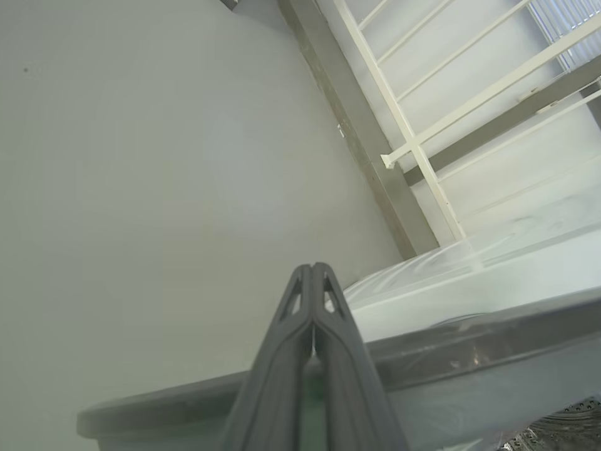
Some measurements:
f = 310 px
Guess how far the spot at pixel (107, 320) is from the lens. Give it in cm. Leave out the unit.

53.5

At what distance from the camera does the spot at pixel (111, 352) appear, in cm? Leave out the unit.

52.2

What is the true 3D distance from the spot at pixel (255, 270) to the spot at pixel (181, 358), in cm? Leave out the unit.

24.7

closest to cam between the spot at pixel (181, 358) and the spot at pixel (255, 270)?

spot at pixel (181, 358)

what is distance of the spot at pixel (168, 218) to the camera
Give it in cm. Leave out the unit.

66.9

